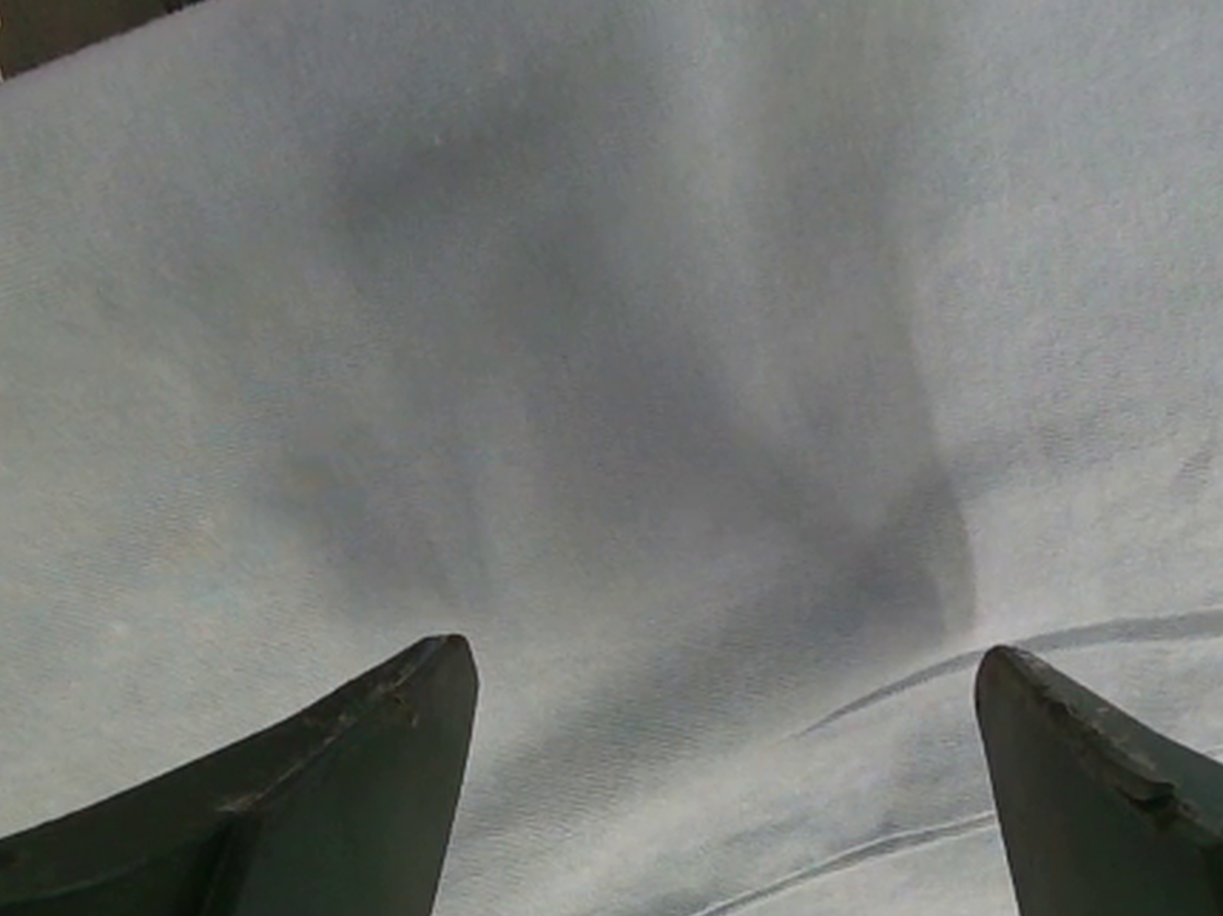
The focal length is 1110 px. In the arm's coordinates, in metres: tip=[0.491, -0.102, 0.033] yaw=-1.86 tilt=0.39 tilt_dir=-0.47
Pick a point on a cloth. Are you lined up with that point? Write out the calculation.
Cloth: at (738, 274)
Spot straight below the gripper: (716, 599)
Offset right in the picture ≈ 0.002 m
Offset up in the picture ≈ 0.049 m
Picture right, in the arm's axes = (cos(yaw), sin(yaw)) = (cos(-1.86), sin(-1.86)) = (-0.285, -0.958)
Picture up, in the arm's axes = (-sin(yaw), cos(yaw)) = (0.958, -0.285)
Move = offset right × picture right + offset up × picture up = 0.002 × (-0.285, -0.958) + 0.049 × (0.958, -0.285) = (0.046, -0.016) m
Goal = tip + move = (0.491, -0.102) + (0.046, -0.016) = (0.537, -0.118) m
Length of the move = √(0.046² + (-0.016)²) = 0.049 m
Lined up (within 0.02 m)? 0.049 ≥ 0.02, so no
